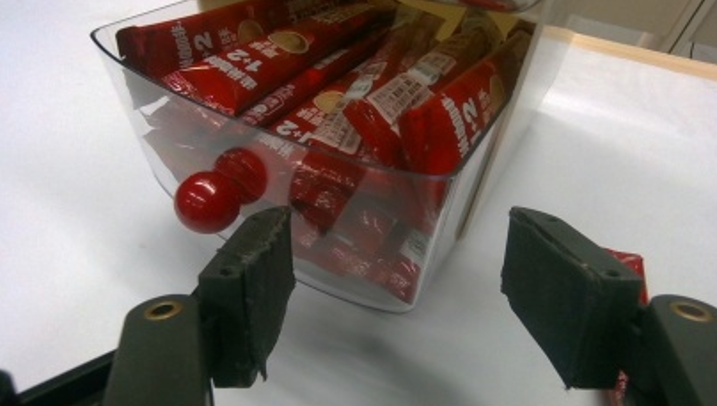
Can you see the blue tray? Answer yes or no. No.
Estimate the distance from the camera to the white worktop located at (x=77, y=100). 9.3 in.
Along the viewing direction, how far away is the glossy red knob? 3.8 in.
